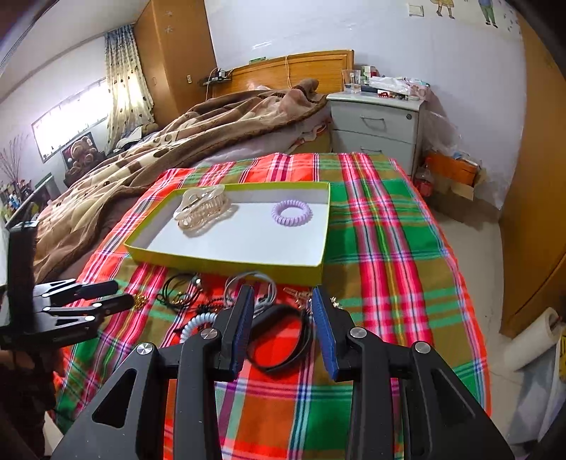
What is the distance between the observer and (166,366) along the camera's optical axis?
2.47 inches

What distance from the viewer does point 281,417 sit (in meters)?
0.123

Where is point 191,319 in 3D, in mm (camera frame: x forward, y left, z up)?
(200, 93, -84)

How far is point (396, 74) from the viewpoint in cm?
85.2

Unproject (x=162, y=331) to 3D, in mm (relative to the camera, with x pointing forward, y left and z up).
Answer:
(192, 126, -99)

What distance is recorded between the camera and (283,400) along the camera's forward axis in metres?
0.134

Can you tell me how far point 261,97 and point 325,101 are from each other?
0.452 m

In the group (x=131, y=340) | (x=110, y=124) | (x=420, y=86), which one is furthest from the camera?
(x=110, y=124)

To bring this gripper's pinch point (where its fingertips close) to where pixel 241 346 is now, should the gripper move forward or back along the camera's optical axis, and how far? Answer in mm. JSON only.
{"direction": "back", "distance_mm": 51}

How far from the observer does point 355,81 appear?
0.758m

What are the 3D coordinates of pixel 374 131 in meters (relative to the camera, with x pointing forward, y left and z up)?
(0.772, -0.387, 0.441)

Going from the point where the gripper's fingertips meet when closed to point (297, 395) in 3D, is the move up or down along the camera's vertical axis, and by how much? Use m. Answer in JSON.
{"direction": "down", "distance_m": 0.085}

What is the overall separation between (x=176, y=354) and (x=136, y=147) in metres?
1.523

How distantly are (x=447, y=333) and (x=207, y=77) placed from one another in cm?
239.8

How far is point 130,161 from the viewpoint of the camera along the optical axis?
89.9 centimetres

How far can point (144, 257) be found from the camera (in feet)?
0.838

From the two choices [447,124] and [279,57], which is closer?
[447,124]

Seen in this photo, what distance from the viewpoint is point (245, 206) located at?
335 millimetres

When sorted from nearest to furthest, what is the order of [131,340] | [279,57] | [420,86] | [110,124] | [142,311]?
[131,340] → [142,311] → [420,86] → [279,57] → [110,124]

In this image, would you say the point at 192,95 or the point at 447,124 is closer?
the point at 447,124

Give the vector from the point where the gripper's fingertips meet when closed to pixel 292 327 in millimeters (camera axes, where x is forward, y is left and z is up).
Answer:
(56, -9, -45)

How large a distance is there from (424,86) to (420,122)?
29.8 cm

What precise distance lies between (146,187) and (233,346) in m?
0.628

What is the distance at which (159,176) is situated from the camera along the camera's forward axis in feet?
1.708

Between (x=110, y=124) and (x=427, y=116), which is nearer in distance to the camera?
(x=427, y=116)

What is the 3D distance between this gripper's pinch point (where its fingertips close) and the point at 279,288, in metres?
0.089

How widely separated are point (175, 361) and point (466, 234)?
1259mm
